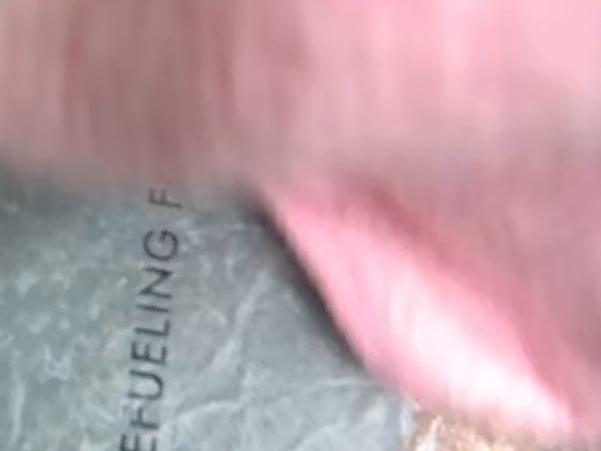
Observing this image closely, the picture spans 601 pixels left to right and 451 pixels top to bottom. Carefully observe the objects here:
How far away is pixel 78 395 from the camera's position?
64mm

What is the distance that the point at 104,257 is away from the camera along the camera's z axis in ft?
0.23

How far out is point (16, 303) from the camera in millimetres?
65

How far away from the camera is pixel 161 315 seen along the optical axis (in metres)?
0.07

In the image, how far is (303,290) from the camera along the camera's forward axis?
76 mm

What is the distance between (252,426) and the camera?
0.07 metres

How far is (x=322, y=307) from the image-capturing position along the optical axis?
76 millimetres

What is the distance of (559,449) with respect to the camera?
128 mm
